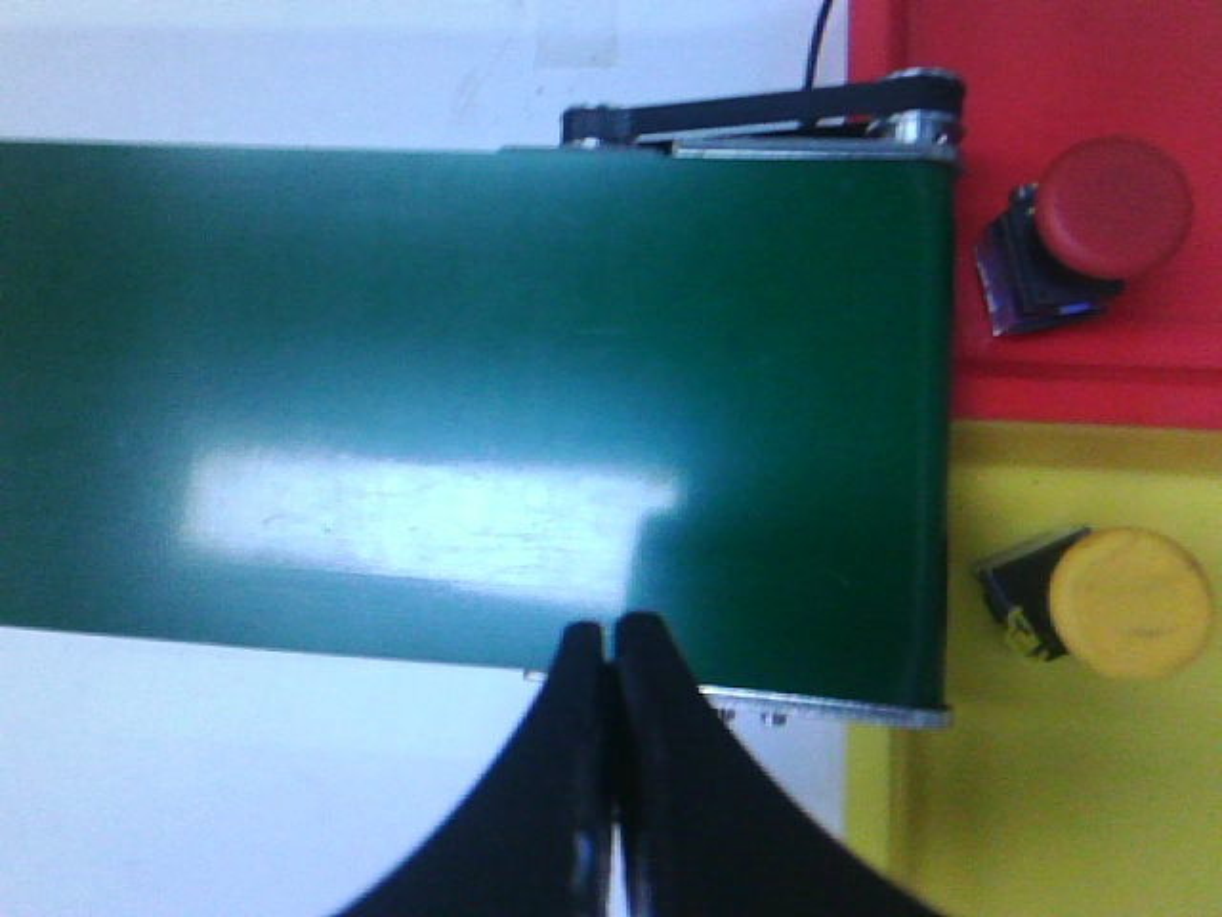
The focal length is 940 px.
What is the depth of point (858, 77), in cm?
30.2
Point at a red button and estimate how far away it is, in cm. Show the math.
Pixel: (1114, 199)
Opposite edges: (1114, 138), (1114, 277)
Apparent size = 277 - 138 = 139 px
True size ≈ 3.6 cm
Depth = focal length · true size / apparent size = 940 · 3.6 / 139 = 24.3 cm
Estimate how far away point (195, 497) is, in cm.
27.0
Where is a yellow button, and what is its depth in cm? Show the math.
Pixel: (1131, 606)
Opposite edges: (1131, 528), (1131, 677)
Apparent size = 677 - 528 = 149 px
True size ≈ 3.6 cm
Depth = focal length · true size / apparent size = 940 · 3.6 / 149 = 22.7 cm
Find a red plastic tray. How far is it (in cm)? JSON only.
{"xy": [1058, 71], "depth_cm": 32.7}
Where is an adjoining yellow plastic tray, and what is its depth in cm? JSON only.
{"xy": [1066, 797], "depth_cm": 30.0}
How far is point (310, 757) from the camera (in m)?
0.330
